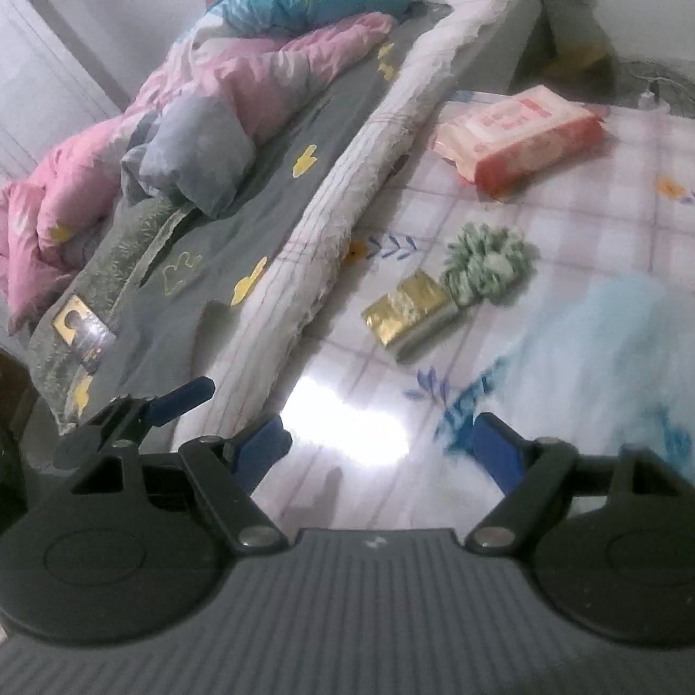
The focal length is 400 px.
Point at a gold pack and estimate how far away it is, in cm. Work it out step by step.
Position in the image: (411, 313)
Edges: (375, 337), (444, 288)
Size in the image = √((444 − 375)² + (337 − 288)²) = 85 px
Physical size ≈ 7.7 cm
Depth = focal length × physical size ÷ size in the image = 400 × 7.7 ÷ 85 = 36.2 cm
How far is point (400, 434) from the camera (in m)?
0.317
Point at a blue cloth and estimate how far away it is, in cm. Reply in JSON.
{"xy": [611, 364], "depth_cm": 18.8}
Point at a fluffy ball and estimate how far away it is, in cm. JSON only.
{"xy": [488, 262], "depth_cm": 36.1}
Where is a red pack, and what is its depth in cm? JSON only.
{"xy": [520, 134], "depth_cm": 40.1}
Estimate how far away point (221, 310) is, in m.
0.404
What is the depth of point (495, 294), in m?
0.351
